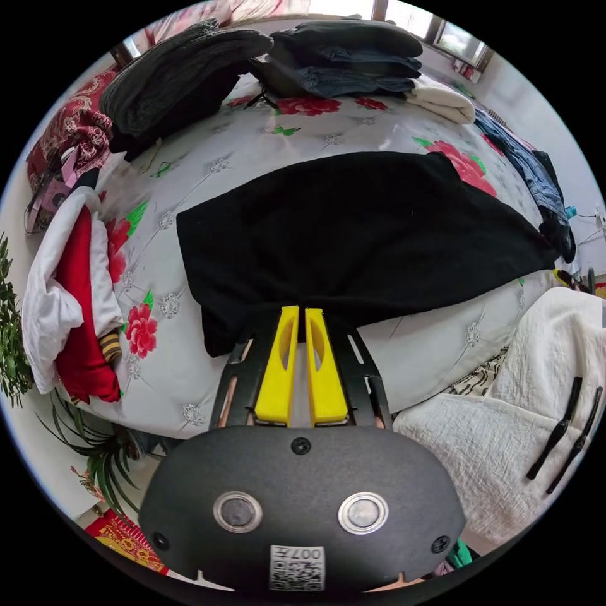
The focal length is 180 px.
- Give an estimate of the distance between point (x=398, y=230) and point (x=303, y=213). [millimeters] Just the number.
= 101
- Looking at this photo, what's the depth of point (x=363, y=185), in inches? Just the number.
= 6.1
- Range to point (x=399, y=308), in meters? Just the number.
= 0.156
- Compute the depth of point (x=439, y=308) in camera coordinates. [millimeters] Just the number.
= 156
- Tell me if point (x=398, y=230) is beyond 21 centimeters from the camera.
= no
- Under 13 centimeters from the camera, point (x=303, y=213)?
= no
